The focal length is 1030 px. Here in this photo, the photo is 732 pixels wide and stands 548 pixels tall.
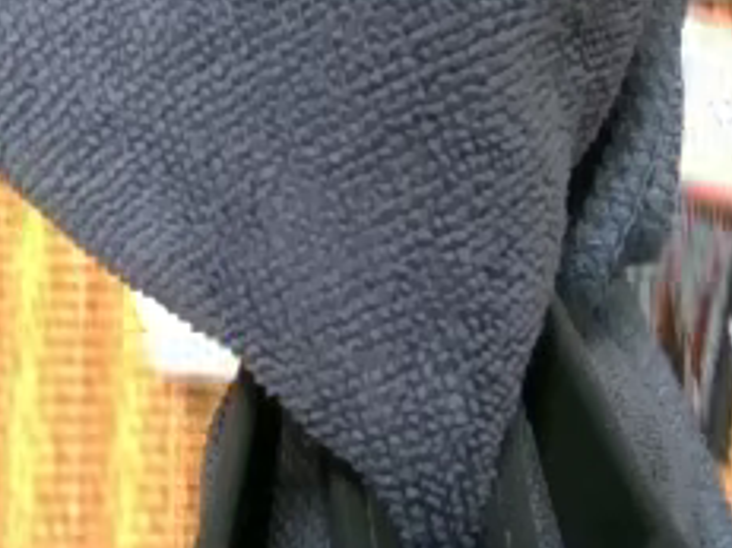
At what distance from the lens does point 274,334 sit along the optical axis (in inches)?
3.33

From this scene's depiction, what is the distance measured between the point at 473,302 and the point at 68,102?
0.04 m

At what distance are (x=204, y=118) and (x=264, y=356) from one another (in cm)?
2.0

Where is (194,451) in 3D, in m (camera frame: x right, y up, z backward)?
(-0.047, -0.049, -0.279)

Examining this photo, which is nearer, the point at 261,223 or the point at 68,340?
the point at 261,223

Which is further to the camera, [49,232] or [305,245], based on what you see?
[49,232]

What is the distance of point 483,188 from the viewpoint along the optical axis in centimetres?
8.5

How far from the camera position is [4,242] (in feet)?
0.92

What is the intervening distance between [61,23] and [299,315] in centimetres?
3.1

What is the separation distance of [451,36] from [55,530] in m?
0.22

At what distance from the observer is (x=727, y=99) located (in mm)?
297

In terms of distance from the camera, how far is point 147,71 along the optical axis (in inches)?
3.31

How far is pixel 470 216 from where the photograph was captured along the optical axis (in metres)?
0.09

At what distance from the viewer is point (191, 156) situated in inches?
3.32

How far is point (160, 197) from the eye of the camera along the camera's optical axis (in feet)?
0.28

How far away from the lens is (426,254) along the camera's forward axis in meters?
0.08

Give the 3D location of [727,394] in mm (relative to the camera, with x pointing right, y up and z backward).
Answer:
(105, -35, -303)

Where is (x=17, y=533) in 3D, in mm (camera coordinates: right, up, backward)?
(-92, -69, -264)

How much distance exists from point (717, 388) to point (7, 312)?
203 mm
